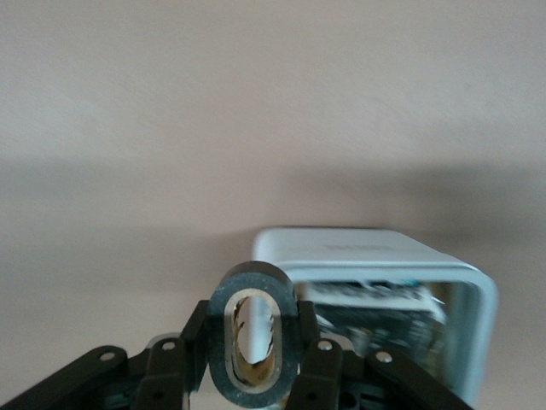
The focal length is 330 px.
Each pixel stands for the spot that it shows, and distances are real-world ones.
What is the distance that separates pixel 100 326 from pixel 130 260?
73mm

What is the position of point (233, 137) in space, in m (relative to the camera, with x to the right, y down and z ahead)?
(-0.037, -0.062, 0.288)

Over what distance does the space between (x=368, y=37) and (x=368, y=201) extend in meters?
0.143

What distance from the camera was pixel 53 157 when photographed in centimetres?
27.7

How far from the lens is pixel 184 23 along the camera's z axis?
0.877 ft

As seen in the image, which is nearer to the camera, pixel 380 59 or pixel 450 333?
pixel 450 333

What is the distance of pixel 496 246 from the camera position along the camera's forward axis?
0.333m

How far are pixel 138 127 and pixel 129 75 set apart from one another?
4.2 cm

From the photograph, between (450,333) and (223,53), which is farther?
(223,53)

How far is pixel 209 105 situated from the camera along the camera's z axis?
0.281 m

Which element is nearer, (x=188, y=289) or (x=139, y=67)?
(x=139, y=67)

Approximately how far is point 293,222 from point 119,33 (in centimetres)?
21.4

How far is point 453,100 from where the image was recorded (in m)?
0.300

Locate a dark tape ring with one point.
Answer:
(254,275)

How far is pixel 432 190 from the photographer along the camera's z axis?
0.315 metres

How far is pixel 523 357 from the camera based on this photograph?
362 millimetres

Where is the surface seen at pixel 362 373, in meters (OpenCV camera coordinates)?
(0.029, 0.054, 0.109)

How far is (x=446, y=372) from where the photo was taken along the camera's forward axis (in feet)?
0.763
